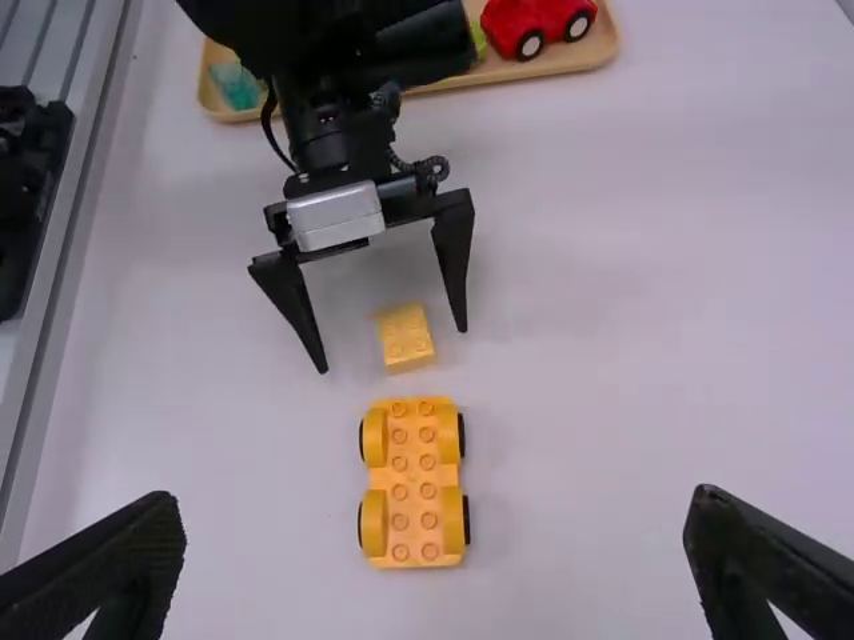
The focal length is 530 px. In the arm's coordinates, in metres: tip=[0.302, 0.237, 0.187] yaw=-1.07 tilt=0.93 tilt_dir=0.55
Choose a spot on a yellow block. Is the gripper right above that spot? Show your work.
Yellow block: pixel (404, 330)
Going straight down, the gripper lands at: (462, 570)
Gap right in the picture ≈ -0.032 m
Gap up in the picture ≈ 0.142 m
Picture right, in the arm's axes = (cos(yaw), sin(yaw)) = (cos(-1.07), sin(-1.07)) = (0.480, -0.877)
Picture up, in the arm's axes = (-sin(yaw), cos(yaw)) = (0.877, 0.480)
Move = gap right × picture right + gap up × picture up = -0.032 × (0.480, -0.877) + 0.142 × (0.877, 0.480) = (0.109, 0.096) m
Target = tip + move = (0.302, 0.237) + (0.109, 0.096) = (0.411, 0.333) m
Length of the move = √(0.109² + 0.096²) = 0.145 m
Lined up (within 0.02 m)? 0.145 ≥ 0.02, so no
